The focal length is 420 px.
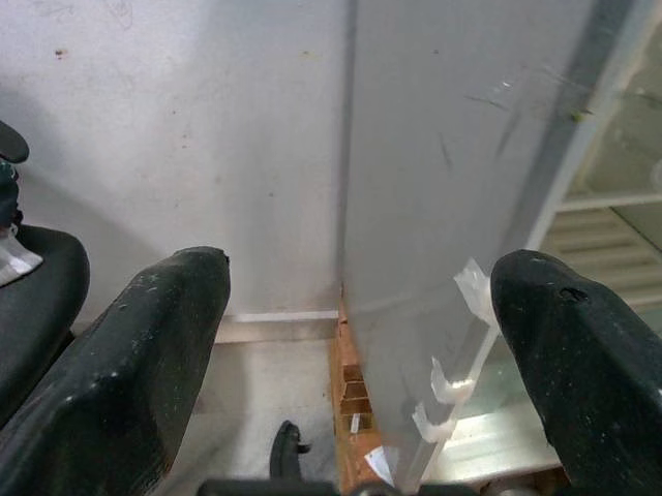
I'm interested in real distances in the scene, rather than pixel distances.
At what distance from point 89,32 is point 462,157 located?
0.56m

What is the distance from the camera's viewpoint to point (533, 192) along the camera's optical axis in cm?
22.6

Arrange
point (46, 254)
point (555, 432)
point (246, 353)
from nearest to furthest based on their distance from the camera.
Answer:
1. point (555, 432)
2. point (46, 254)
3. point (246, 353)

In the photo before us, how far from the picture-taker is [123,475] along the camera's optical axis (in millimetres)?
61

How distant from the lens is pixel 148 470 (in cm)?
6.6

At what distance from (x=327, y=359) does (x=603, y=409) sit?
953 mm

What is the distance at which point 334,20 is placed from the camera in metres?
0.59

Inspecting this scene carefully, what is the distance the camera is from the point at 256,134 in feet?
2.28

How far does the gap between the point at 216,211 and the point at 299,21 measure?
0.36 meters

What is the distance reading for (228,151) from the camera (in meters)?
0.71

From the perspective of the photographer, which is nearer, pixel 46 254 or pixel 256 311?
pixel 46 254

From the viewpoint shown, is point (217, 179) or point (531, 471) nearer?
point (531, 471)

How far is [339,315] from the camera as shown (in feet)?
2.95

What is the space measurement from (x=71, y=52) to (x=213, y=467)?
0.74 m

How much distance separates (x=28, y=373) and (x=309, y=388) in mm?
553

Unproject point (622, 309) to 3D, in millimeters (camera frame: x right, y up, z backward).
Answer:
(49, -11, -71)

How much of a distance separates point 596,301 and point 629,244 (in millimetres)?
616

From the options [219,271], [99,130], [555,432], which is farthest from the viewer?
[99,130]

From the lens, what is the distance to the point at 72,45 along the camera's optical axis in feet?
1.92

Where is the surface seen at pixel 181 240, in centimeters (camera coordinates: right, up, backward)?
(-29.4, 1.2, -82.1)

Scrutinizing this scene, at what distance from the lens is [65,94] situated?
626 mm

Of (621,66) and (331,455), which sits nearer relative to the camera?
(621,66)

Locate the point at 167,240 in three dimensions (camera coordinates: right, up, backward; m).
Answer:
(-0.321, 0.012, -0.818)
